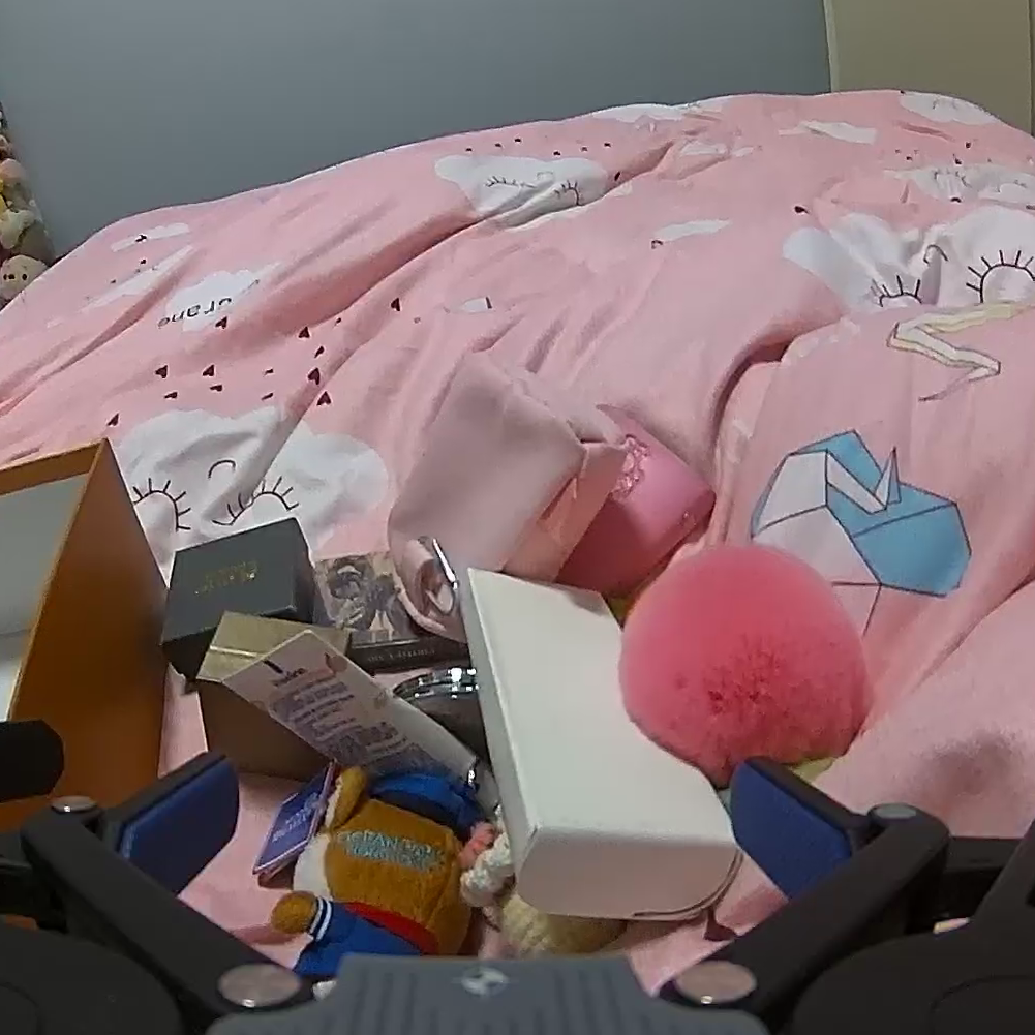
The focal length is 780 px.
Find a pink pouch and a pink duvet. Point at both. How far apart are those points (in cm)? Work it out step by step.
Pink pouch: at (493, 472), depth ≈ 32.2 cm
Pink duvet: at (1021, 606), depth ≈ 18.4 cm
Offset in the image plane ≈ 15.9 cm
Depth offset = 32.2 - 18.4 = 13.8 cm
Straight-line distance = sqrt(offset in the image plane^2 + depth offset^2) = sqrt(15.9^2 + 13.8^2) = 21.1 cm
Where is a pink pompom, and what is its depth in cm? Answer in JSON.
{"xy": [741, 668], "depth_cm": 20.8}
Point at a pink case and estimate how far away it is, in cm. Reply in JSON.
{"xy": [643, 518], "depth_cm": 33.9}
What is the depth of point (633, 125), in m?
1.063
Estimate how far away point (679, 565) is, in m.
0.247
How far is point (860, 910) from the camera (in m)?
0.064
